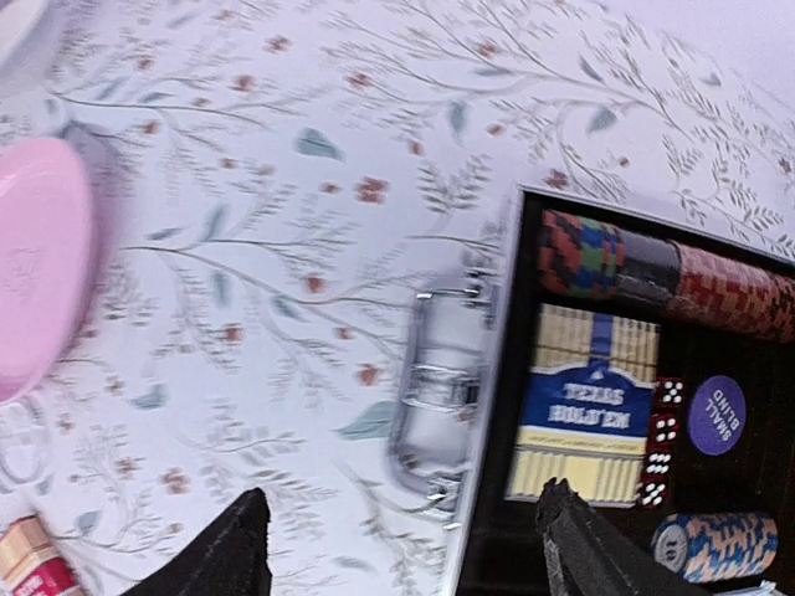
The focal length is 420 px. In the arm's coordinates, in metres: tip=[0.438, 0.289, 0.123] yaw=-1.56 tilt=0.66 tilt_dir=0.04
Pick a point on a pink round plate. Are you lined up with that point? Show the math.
Pink round plate: pixel (45, 193)
Going straight down, the gripper lands at: (411, 449)
Offset right in the picture ~ -0.264 m
Offset up in the picture ~ 0.162 m
Picture right, in the arm's axes = (cos(yaw), sin(yaw)) = (cos(-1.56), sin(-1.56)) = (0.011, -1.000)
Picture up, in the arm's axes = (-sin(yaw), cos(yaw)) = (1.000, 0.011)
Move = offset right * picture right + offset up * picture up = -0.264 * (0.011, -1.000) + 0.162 * (1.000, 0.011) = (0.159, 0.266) m
Target = tip + move = (0.438, 0.289) + (0.159, 0.266) = (0.597, 0.555) m
Distance to move = sqrt(0.159**2 + 0.266**2) = 0.310 m
Lined up (within 0.02 m)? 0.310 >= 0.02, so no
